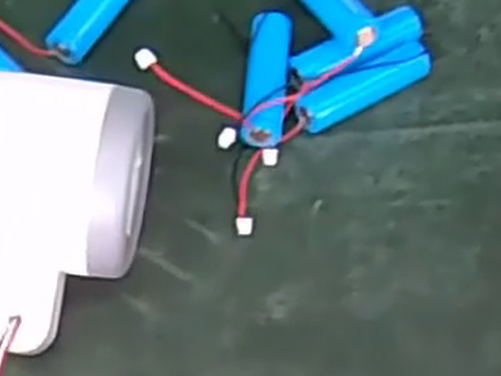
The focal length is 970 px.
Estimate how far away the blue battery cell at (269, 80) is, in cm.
34.5
